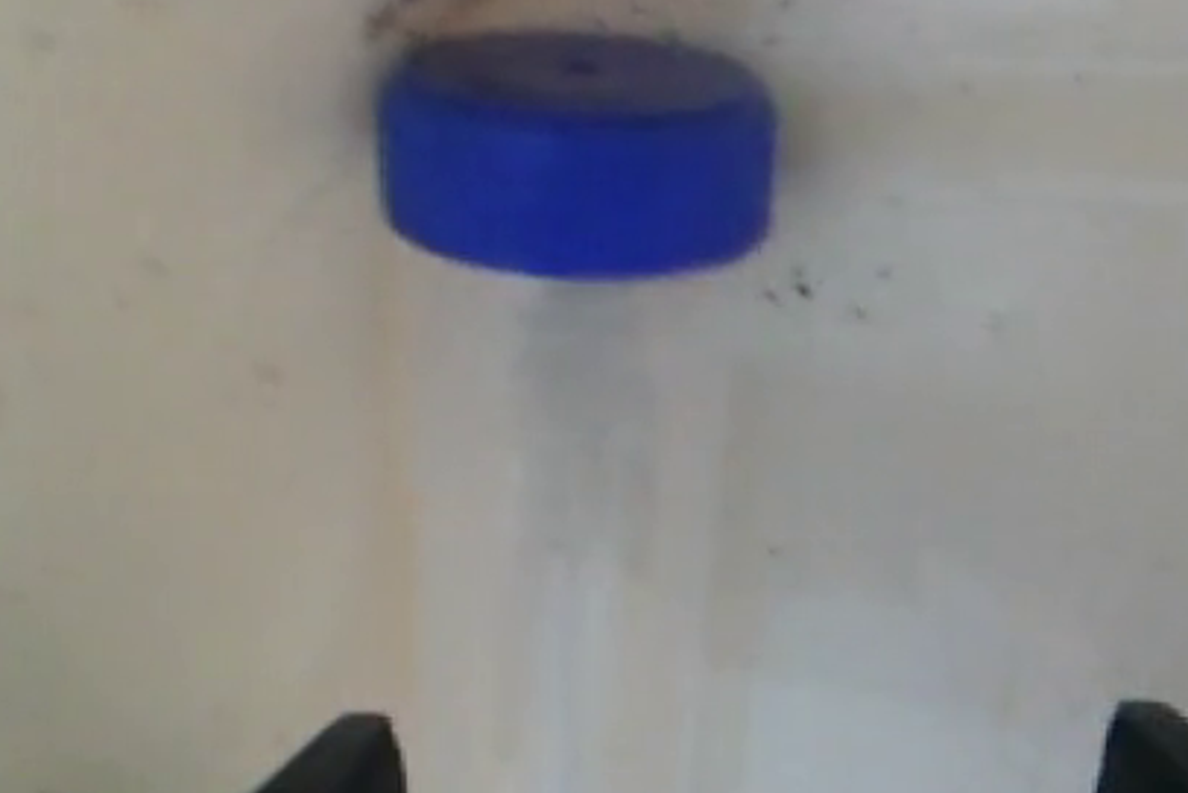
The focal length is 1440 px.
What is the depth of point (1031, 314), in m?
0.133
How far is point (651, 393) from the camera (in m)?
0.145
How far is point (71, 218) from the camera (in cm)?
9.9
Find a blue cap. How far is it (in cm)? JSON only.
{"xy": [580, 150], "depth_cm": 11.0}
